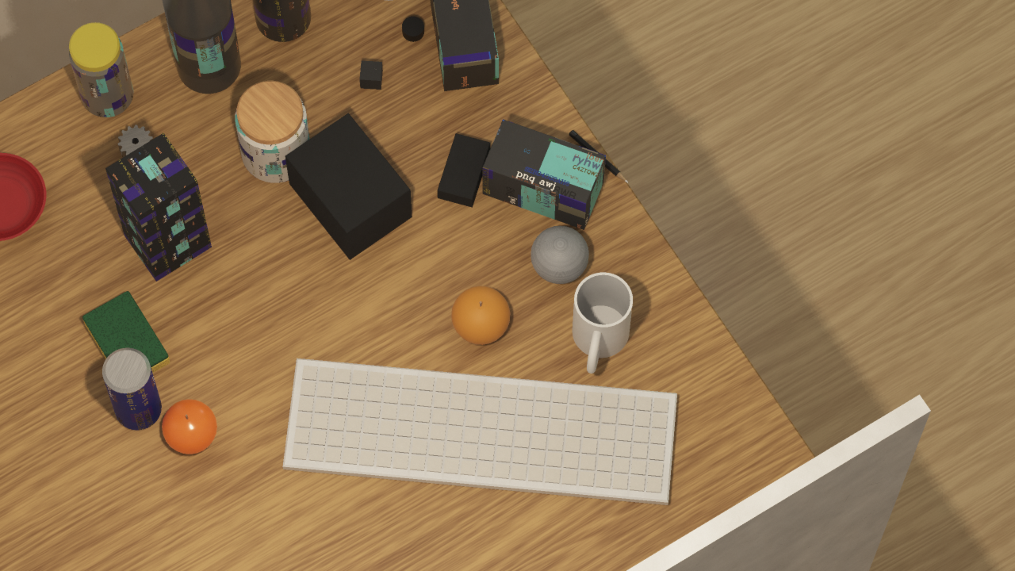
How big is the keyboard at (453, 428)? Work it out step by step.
Physical size: about 43.2 cm
Edge pixels: (289, 413), (671, 449)
Apparent size = sqrt((671 - 289)^2 + (449 - 413)^2) = 384 px
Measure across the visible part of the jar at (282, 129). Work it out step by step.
Physical size: about 8.0 cm
Edge pixels: (238, 137), (307, 126)
Apparent size = sqrt((307 - 238)^2 + (137 - 126)^2) = 70 px
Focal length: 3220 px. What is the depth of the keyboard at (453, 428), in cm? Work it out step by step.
Distance = focal length * physical size / apparent size = 3220 * 43.2 / 384 = 362.2 cm
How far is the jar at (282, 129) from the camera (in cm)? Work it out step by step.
Distance = focal length * physical size / apparent size = 3220 * 8.0 / 70 = 368.0 cm
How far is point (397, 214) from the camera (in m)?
3.696
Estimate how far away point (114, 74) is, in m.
3.681
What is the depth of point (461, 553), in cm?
358.7
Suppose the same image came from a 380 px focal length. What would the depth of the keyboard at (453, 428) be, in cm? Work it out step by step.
Distance = focal length * physical size / apparent size = 380 * 43.2 / 384 = 42.8 cm
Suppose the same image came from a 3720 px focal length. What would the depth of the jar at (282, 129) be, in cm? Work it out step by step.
Distance = focal length * physical size / apparent size = 3720 * 8.0 / 70 = 425.1 cm
